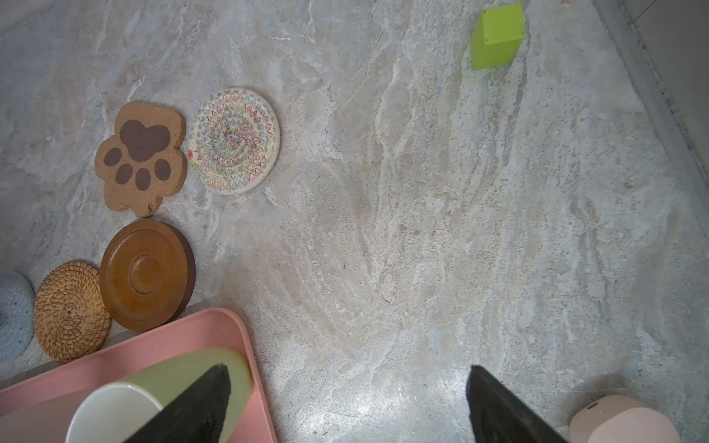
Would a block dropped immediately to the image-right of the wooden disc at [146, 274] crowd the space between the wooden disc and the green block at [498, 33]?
yes
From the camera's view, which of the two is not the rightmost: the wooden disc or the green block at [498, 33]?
the wooden disc
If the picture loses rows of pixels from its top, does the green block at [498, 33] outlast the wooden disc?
no
